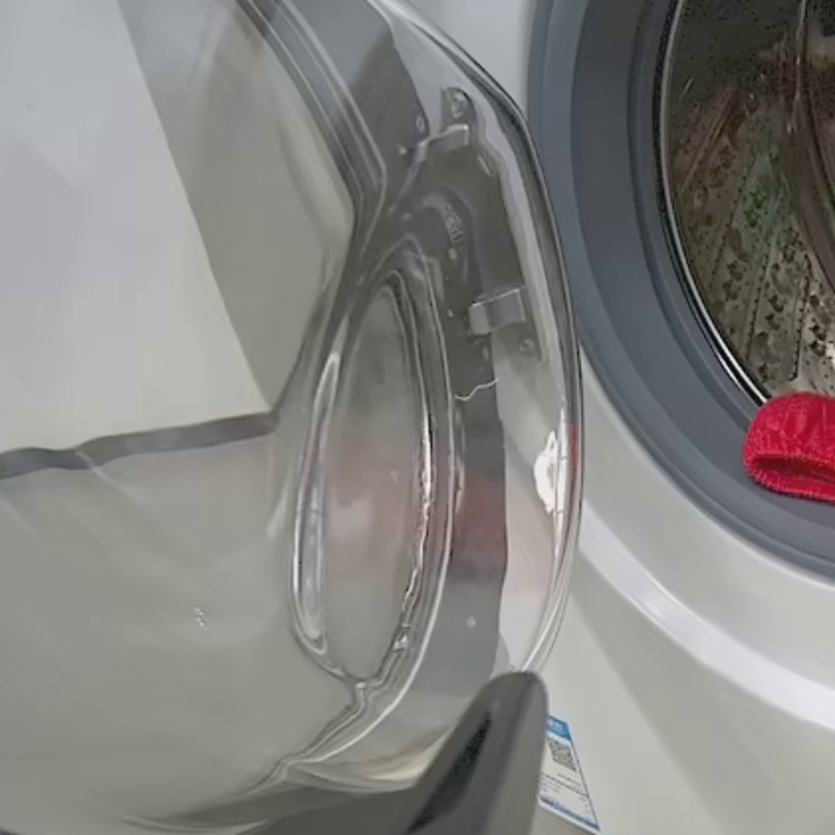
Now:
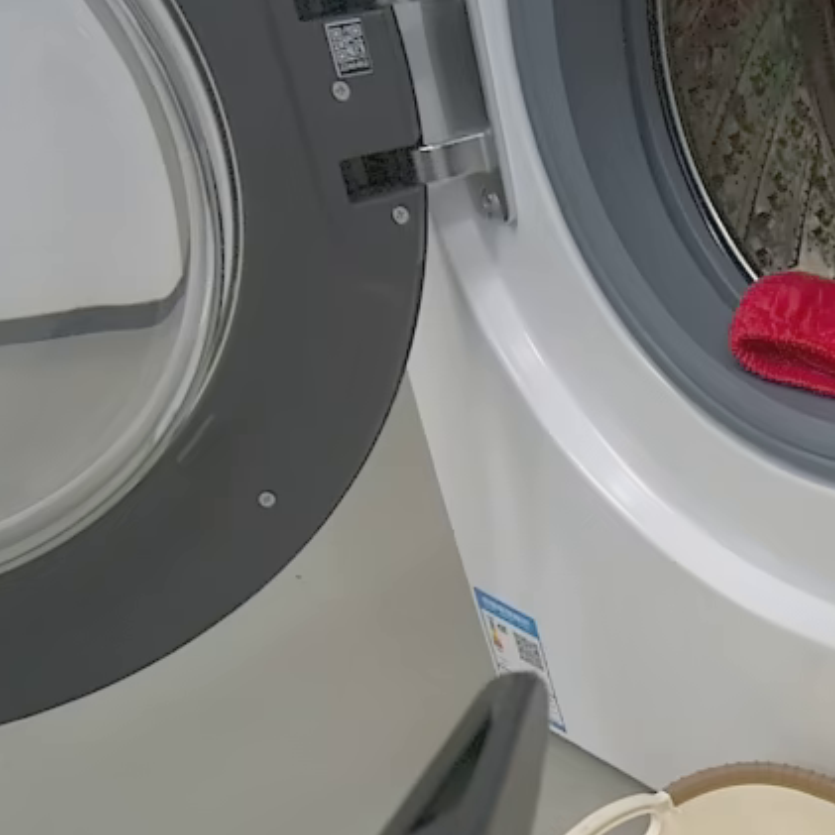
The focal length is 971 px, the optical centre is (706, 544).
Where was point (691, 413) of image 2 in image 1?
[712, 524]
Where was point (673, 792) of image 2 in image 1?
out of view
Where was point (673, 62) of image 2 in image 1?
[679, 207]
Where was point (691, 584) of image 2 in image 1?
[719, 683]
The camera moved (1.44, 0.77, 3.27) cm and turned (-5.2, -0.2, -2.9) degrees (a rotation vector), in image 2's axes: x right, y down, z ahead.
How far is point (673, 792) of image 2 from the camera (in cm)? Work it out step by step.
In image 1: out of view, so can't triangulate
Depth by eye ≈ 48.7 cm
